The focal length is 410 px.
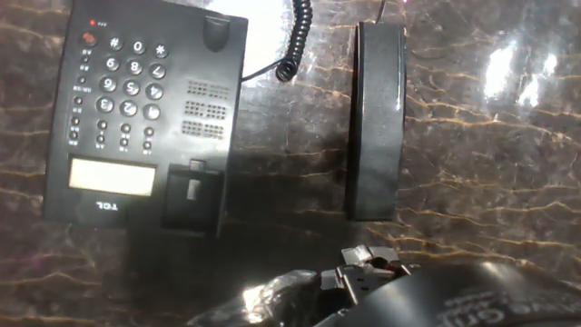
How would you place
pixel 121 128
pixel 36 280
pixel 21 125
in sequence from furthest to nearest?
pixel 36 280 > pixel 21 125 > pixel 121 128

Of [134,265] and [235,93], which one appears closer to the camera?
[235,93]

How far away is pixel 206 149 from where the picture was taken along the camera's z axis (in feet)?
1.166

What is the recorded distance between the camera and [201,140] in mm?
354

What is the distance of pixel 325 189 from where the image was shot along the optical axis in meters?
0.423

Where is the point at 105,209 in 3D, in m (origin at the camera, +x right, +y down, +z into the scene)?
(-0.160, 0.036, 0.346)

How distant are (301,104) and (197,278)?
205 mm

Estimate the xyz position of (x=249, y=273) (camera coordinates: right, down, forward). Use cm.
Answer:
(-4.9, 11.1, 42.6)

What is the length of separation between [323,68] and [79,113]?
22.0cm

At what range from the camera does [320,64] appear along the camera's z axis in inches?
15.79

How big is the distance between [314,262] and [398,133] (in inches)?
6.31

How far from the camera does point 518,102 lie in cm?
43.8

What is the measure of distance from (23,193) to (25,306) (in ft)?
0.371

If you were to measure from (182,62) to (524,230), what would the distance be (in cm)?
40.8

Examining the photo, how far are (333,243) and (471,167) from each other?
170 millimetres

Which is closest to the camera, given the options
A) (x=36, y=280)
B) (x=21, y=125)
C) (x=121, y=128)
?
(x=121, y=128)

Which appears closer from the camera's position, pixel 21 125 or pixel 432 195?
pixel 21 125

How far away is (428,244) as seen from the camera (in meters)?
0.453

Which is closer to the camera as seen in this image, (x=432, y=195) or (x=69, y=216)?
(x=69, y=216)

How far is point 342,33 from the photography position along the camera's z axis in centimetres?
39.8

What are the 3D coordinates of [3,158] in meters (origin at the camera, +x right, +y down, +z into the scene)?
(-0.267, -0.007, 0.374)

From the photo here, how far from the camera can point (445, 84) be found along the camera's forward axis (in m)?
0.423

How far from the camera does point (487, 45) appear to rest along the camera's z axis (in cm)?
42.2
